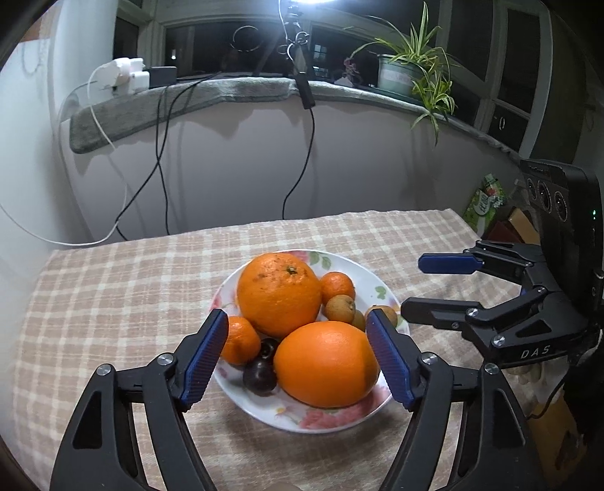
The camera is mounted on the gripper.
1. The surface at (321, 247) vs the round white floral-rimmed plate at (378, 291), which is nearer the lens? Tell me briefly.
The round white floral-rimmed plate at (378, 291) is closer.
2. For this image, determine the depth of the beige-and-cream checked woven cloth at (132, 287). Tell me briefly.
I'd estimate 221 millimeters.
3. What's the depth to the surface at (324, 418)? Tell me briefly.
It's roughly 135 millimeters from the lens.
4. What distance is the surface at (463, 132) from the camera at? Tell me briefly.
Looks like 475 millimeters.
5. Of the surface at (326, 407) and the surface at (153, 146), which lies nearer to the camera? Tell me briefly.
It looks like the surface at (326, 407) is nearer.
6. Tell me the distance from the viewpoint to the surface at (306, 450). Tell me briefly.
I'd estimate 131 millimeters.
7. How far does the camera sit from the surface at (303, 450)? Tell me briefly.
It's roughly 131 millimeters from the lens.
